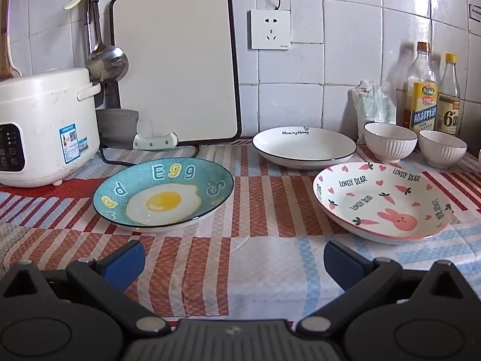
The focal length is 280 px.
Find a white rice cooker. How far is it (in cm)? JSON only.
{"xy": [40, 125], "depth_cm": 38.9}
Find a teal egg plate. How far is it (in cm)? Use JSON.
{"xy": [163, 195], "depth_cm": 40.3}
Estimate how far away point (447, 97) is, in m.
0.516
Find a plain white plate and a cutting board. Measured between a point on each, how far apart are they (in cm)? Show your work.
Plain white plate: at (304, 148), depth ≈ 55.8 cm
Cutting board: at (175, 68), depth ≈ 55.6 cm
Gap in the image plane ≈ 31.4 cm
Depth gap = 55.8 − 55.6 = 0.2 cm
Distance = √(gap in the image plane² + depth gap²) = √(31.4² + 0.2²) = 31.4 cm
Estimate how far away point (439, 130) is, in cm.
55.8
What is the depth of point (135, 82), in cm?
56.8
